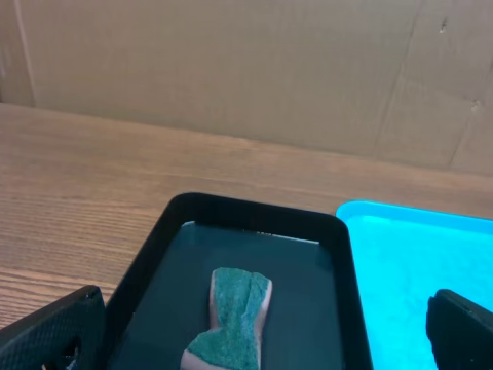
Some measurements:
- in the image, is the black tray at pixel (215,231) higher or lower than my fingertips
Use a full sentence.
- The black tray at pixel (215,231) is higher in the image.
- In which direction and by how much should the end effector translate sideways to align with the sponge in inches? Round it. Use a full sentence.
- The left/right gap between the gripper fingers and the sponge measures 1 inch left.
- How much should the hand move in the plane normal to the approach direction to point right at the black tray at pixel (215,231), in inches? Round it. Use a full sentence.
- The sideways and vertical offset from the gripper's axis to the black tray at pixel (215,231) is 2 inches left and 5 inches down.
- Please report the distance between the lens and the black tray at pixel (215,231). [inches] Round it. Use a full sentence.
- In this image, the depth of the black tray at pixel (215,231) is roughly 15 inches.
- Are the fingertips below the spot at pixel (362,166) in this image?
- Yes.
